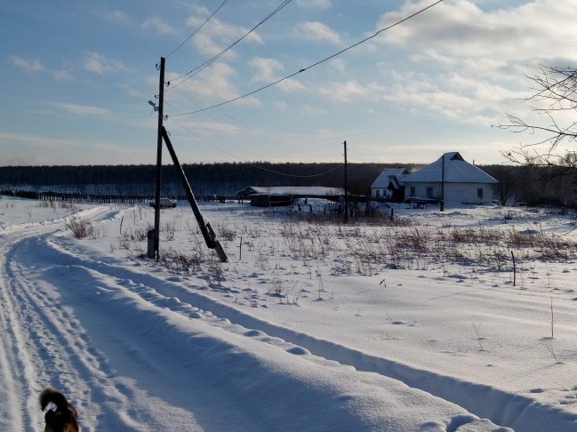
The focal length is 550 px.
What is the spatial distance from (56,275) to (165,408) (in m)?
9.49

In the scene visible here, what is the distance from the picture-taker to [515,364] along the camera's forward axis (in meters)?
6.43

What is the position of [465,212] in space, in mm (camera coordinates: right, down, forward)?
(15429, -223, 50708)

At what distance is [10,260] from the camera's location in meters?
16.1

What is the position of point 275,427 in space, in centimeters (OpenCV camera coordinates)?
(-13, 195, 504)

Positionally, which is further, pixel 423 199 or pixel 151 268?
pixel 423 199

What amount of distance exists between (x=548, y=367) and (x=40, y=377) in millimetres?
5681

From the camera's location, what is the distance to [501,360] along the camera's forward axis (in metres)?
6.60

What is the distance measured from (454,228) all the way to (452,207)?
31.5 meters

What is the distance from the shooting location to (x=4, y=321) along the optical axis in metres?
8.57

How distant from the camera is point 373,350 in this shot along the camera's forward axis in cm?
699

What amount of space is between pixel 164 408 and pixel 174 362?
154cm

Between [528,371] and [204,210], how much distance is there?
161ft

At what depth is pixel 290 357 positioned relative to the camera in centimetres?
662

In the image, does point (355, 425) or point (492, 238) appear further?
point (492, 238)

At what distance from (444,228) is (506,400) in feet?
94.5

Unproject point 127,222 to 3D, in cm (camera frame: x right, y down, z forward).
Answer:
(-1017, 43, 3367)

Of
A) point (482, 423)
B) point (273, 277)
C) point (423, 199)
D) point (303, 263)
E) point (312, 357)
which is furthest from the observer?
point (423, 199)

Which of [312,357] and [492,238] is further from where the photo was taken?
[492,238]

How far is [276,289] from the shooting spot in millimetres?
11565

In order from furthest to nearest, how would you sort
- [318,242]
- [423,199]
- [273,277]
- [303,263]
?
[423,199]
[318,242]
[303,263]
[273,277]

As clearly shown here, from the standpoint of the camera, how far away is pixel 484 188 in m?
68.3

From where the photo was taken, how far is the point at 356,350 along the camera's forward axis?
6941mm
